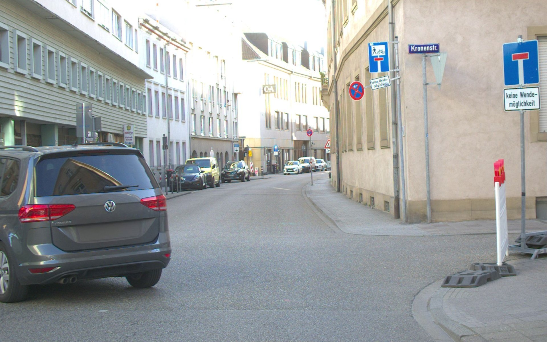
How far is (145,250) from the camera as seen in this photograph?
32.3ft

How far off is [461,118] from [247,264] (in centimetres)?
875

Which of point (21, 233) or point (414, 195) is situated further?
point (414, 195)

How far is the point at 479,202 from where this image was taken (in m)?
20.3

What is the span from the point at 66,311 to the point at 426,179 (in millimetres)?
12261

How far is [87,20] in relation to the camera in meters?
38.9

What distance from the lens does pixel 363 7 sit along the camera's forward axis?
29.2 meters

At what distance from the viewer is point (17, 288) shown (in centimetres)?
978

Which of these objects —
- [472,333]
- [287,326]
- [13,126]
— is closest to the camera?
[472,333]

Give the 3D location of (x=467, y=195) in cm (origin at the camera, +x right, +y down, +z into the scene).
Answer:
(409, 59, 2035)

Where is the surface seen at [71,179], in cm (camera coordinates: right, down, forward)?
(-200, 12, 975)

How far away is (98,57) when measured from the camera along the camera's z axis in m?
39.8

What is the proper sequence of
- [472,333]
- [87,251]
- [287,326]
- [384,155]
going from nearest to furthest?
[472,333], [287,326], [87,251], [384,155]

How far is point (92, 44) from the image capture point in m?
38.8

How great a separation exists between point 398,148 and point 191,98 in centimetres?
4806

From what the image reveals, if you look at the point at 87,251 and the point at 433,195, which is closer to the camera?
the point at 87,251

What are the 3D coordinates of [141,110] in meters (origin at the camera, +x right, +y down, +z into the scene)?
(-6.84, -2.99, 51.14)

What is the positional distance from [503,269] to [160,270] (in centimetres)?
422

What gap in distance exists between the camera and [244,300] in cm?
1011

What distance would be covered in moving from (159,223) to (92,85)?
96.6 feet

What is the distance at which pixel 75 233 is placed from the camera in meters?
9.47

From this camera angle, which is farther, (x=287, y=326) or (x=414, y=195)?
(x=414, y=195)

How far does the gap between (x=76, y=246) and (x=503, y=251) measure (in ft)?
23.2
